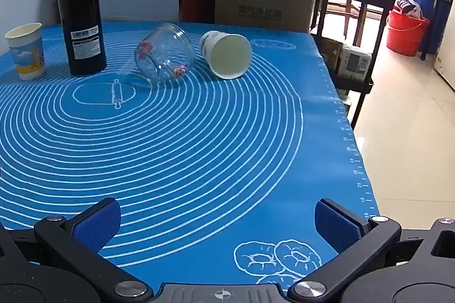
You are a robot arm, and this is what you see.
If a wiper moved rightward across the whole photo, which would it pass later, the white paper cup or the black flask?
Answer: The white paper cup.
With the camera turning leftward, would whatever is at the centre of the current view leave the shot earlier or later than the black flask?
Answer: Earlier.
